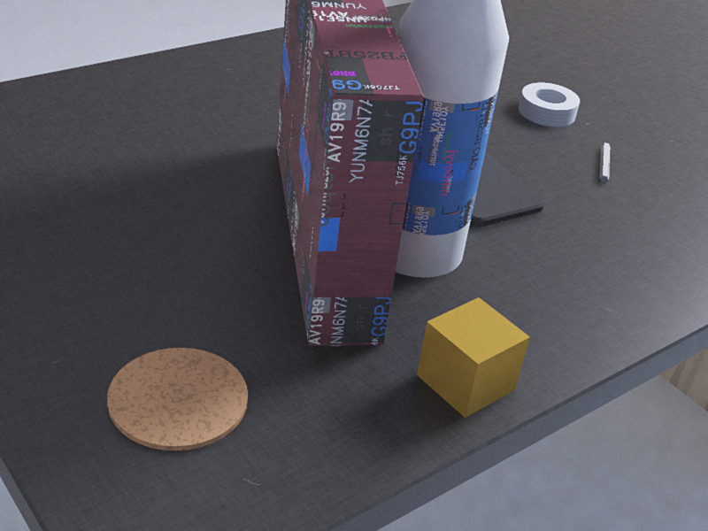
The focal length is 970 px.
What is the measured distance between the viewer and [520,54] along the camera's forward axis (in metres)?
1.105

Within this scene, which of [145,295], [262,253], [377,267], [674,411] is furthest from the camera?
[674,411]

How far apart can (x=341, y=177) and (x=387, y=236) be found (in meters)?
0.056

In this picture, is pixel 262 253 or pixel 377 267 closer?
pixel 377 267

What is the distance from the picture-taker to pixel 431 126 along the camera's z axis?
0.672 m

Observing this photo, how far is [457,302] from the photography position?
0.730 meters

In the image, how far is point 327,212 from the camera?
0.606 m

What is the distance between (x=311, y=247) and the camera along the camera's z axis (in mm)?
656

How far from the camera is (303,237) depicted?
698mm

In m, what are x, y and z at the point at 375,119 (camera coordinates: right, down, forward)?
(0.013, -0.086, 0.570)

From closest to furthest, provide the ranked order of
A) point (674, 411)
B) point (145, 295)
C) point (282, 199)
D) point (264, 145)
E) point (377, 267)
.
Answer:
point (377, 267) < point (145, 295) < point (282, 199) < point (264, 145) < point (674, 411)

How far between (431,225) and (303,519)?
25.6 cm

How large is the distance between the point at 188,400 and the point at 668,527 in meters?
1.173

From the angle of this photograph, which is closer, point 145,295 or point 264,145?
point 145,295

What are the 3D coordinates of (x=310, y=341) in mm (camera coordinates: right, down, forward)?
(-30, 52, 669)

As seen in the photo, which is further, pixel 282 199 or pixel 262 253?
pixel 282 199

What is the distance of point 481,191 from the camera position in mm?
844

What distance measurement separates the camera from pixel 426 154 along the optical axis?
685 millimetres

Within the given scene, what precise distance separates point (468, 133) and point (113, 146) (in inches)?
13.43

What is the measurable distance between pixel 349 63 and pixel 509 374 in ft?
0.746

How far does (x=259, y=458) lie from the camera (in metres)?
0.588

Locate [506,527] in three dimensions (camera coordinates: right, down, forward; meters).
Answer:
(0.240, 0.410, 1.526)

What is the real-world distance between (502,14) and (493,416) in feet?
0.879
